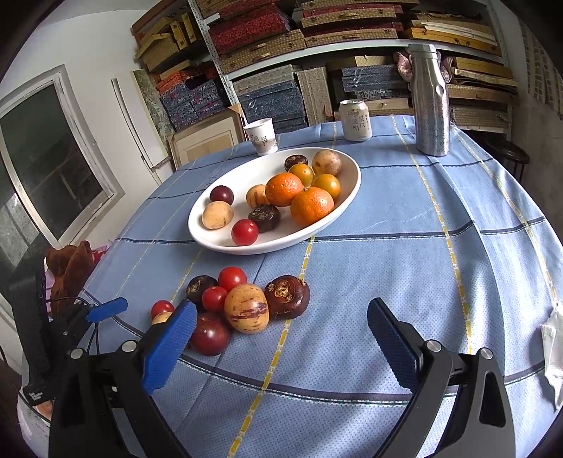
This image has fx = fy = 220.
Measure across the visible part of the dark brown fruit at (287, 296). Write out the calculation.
True size: about 4.1 cm
Opposite edges: (282, 275), (293, 319)
Size in pixels = sqrt((293 - 282)^2 + (319 - 275)^2) = 45 px
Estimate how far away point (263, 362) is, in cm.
16.0
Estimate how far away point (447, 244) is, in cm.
17.9
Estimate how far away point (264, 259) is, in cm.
24.6
